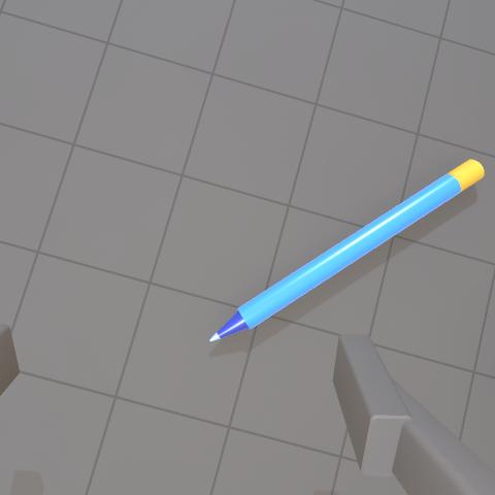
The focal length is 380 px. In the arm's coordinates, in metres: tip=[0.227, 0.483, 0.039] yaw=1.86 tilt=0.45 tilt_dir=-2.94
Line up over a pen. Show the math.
Pen: pixel (352, 249)
Spot straight below the gripper: (189, 335)
Error right in the picture ≈ 0.068 m
Error up in the picture ≈ 0.039 m
Picture right, in the arm's axes = (cos(yaw), sin(yaw)) = (cos(1.86), sin(1.86)) = (-0.285, 0.958)
Picture up, in the arm's axes = (-sin(yaw), cos(yaw)) = (-0.958, -0.285)
Move = error right × picture right + error up × picture up = 0.068 × (-0.285, 0.958) + 0.039 × (-0.958, -0.285) = (-0.057, 0.054) m
Target = tip + move = (0.227, 0.483) + (-0.057, 0.054) = (0.170, 0.537) m
Length of the move = √((-0.057)² + 0.054²) = 0.079 m
Lined up before moving (within 0.02 m)? 0.079 ≥ 0.02, so no
